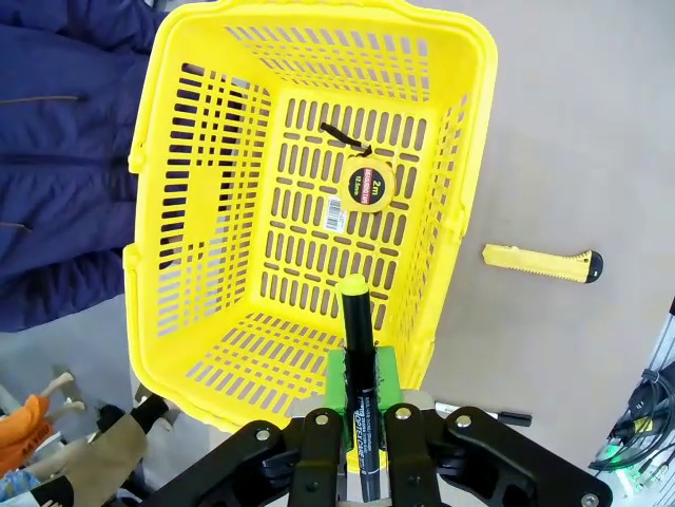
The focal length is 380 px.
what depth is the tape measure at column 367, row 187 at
It's roughly 395 mm from the lens.
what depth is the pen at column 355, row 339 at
It's roughly 137 mm from the lens.
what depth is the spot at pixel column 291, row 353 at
It's roughly 412 mm from the lens.
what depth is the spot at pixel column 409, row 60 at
It's roughly 261 mm from the lens.
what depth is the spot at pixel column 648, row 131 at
It's roughly 320 mm from the lens.
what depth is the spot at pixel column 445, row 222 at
It's roughly 228 mm from the lens.
